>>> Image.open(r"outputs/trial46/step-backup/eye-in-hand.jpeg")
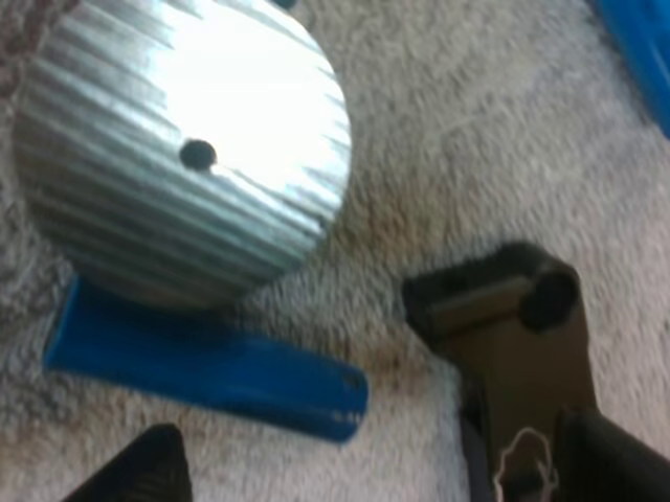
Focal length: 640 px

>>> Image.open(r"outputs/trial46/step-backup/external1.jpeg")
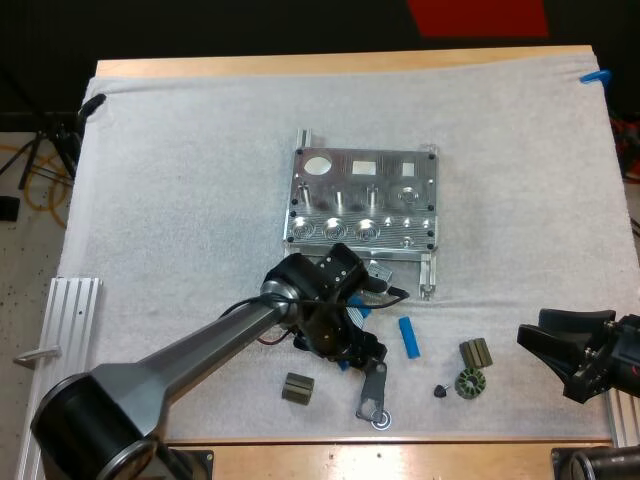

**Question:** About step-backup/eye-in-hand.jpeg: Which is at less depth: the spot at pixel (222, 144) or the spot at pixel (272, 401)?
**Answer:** The spot at pixel (222, 144).

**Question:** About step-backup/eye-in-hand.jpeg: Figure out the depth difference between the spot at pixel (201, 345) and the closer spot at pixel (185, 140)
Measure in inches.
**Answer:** Roughly 1.1 in.

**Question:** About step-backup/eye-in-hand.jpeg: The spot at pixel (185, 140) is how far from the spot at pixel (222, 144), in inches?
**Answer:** Roughly 0.2 in.

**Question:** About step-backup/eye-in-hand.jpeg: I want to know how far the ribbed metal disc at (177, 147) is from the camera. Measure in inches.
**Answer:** Roughly 3.8 in.

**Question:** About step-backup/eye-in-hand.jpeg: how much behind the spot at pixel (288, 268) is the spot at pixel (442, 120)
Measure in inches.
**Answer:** Roughly 1.1 in.

